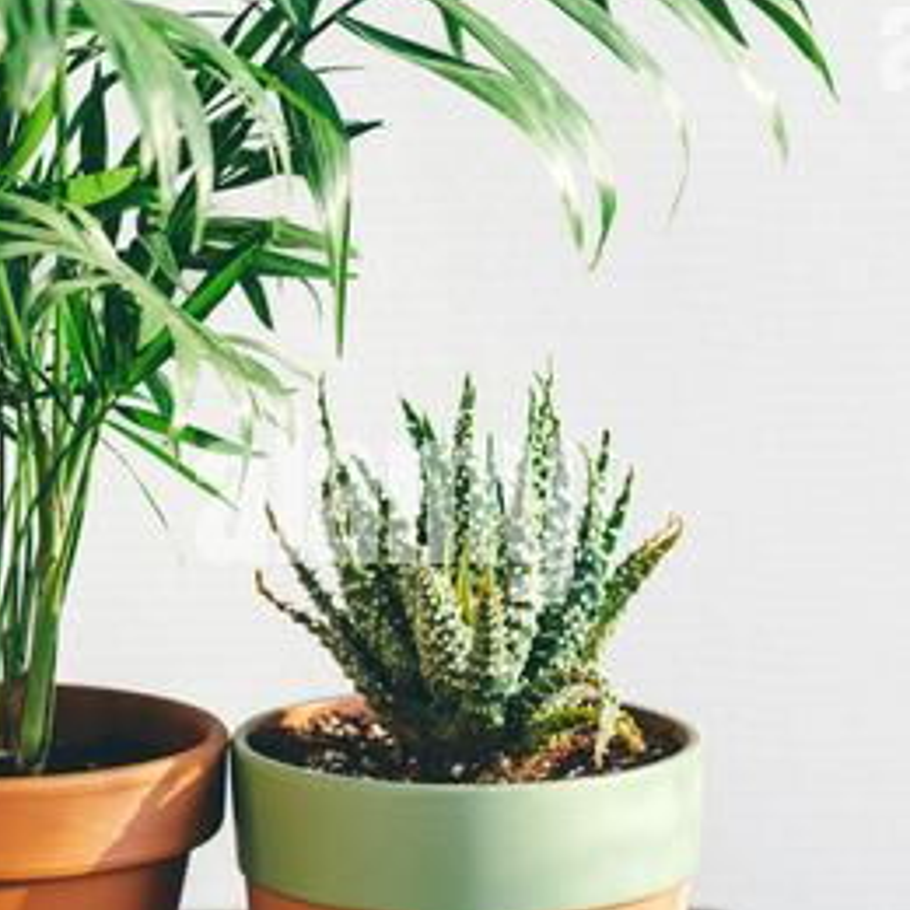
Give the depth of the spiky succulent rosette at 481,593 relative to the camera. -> 1154 millimetres.
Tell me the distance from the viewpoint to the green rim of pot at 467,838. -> It's roughly 1130 millimetres from the lens.
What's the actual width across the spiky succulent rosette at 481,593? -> Best guess: 109 millimetres.
